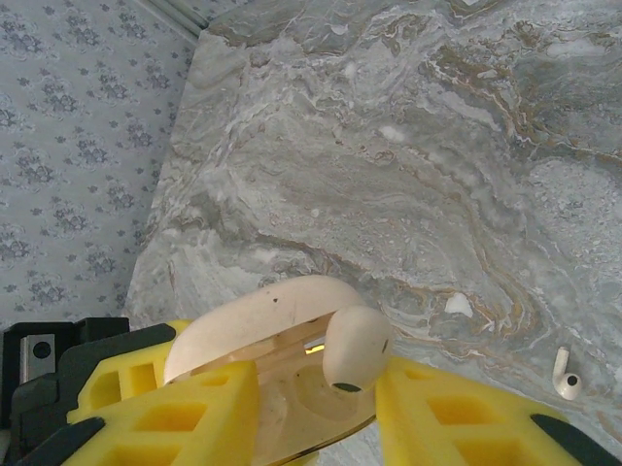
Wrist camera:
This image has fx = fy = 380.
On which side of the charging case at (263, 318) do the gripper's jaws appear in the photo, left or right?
right

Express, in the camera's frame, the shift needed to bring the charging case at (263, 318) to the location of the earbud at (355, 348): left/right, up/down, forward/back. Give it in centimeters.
2 to the right / 0 down / 1 back

